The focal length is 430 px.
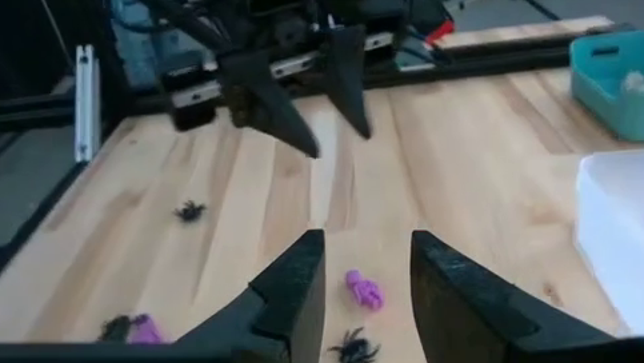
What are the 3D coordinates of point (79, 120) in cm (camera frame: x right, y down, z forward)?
(-30.5, -7.6, 55.1)

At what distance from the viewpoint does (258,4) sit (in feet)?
0.92

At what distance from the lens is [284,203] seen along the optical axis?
417 mm

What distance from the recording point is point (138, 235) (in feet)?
1.33

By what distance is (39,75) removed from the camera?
2.92 meters

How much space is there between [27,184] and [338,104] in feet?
8.46

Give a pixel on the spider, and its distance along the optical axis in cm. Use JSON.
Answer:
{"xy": [354, 347], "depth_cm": 27.9}

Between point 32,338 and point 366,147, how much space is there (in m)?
0.34

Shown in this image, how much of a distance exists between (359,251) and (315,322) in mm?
274

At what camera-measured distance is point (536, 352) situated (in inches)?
2.15

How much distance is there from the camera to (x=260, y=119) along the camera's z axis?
0.988ft

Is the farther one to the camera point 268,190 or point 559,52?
point 559,52

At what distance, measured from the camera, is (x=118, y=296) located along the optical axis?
0.34m

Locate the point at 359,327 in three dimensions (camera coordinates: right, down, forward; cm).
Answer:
(2.5, 9.8, 29.2)

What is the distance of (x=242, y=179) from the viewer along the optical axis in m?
0.46

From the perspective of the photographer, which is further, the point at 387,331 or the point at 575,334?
the point at 387,331

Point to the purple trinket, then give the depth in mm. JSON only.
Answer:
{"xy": [364, 292], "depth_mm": 304}

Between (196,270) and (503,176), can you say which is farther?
(503,176)

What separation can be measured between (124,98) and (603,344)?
2.171 feet
